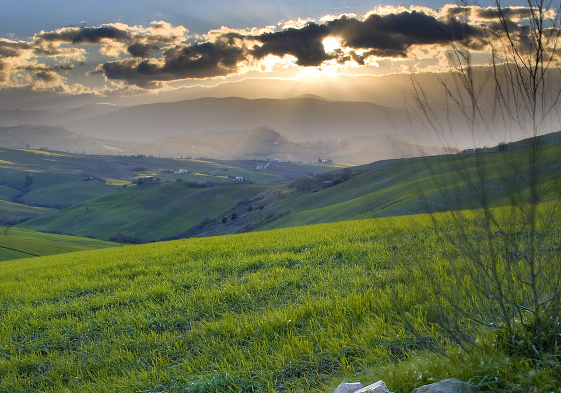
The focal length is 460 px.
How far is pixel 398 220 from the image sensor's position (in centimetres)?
1573

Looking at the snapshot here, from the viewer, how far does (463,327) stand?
4.91 metres

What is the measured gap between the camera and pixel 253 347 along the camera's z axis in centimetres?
549

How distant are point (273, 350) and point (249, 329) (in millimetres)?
813

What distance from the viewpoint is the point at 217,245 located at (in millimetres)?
14556

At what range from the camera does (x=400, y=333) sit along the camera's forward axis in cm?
535

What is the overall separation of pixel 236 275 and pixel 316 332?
4.19 m

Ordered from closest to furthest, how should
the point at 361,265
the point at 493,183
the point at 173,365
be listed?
the point at 493,183
the point at 173,365
the point at 361,265

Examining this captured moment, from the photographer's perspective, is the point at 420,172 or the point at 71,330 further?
the point at 71,330

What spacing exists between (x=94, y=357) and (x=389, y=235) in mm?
4227

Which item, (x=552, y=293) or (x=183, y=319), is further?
(x=183, y=319)

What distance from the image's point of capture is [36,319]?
25.7 ft

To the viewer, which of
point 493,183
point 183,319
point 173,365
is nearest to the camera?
point 493,183

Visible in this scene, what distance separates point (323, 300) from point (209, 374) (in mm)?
2408

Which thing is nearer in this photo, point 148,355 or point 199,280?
point 148,355

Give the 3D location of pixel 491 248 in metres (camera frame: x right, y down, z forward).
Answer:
(1.79, 0.46, 4.09)

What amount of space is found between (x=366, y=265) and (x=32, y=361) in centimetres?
613

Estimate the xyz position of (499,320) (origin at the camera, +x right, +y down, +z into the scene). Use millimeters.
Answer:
(1989, 1153, 4346)

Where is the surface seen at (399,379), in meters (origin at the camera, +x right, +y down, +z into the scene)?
(1.01, 1.58, 3.94)

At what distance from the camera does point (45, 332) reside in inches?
285

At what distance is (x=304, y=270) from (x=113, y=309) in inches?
151

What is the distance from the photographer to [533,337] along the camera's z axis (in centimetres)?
407

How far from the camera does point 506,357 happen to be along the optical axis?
12.9 ft
